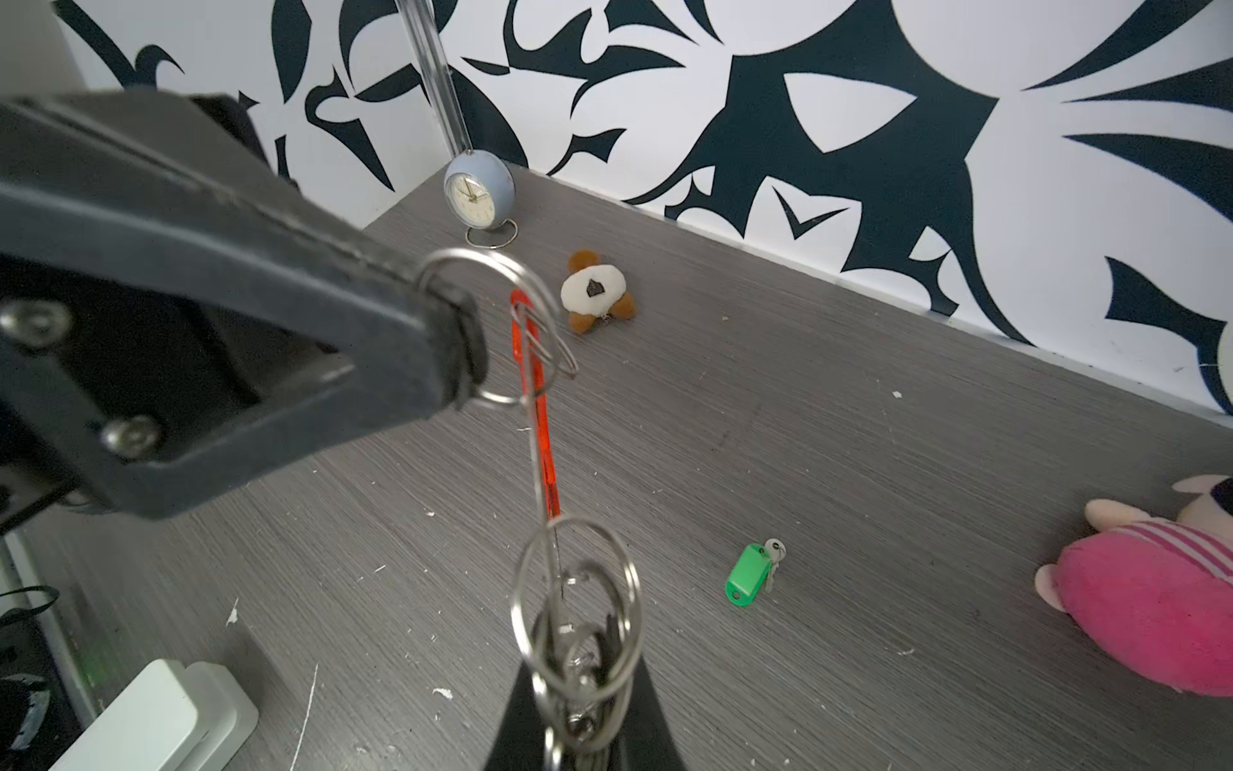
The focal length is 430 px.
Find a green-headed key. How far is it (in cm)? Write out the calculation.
Pixel: (750, 583)
Edges: (734, 604), (774, 538)
Span in pixels = sqrt((774 - 734)^2 + (604 - 538)^2) = 77 px
True span: about 6.0 cm
Distance = focal length * true span / span in pixels = 430 * 6.0 / 77 = 33.5 cm
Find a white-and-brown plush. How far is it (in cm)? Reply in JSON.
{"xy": [598, 294], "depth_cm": 48.6}
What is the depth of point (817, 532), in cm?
35.5
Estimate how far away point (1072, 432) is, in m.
0.376
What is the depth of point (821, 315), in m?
0.474
